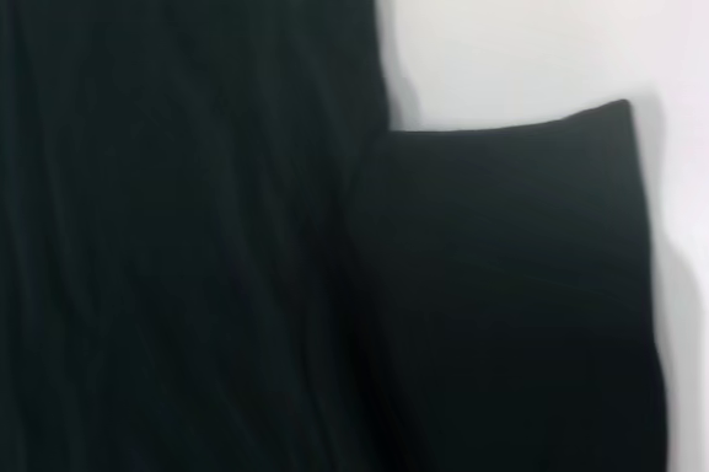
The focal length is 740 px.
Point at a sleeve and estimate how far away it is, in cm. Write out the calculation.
Position in the image: (514, 343)
Edge pixels: (391, 377), (655, 341)
Size in the image = √((655 − 391)² + (377 − 341)²) = 266 px
Real size ≈ 8.0 cm
Depth = focal length × real size ÷ size in the image = 740 × 8.0 ÷ 266 = 22.3 cm
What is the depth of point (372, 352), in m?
0.241
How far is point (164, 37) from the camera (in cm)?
33.3
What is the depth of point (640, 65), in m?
0.213
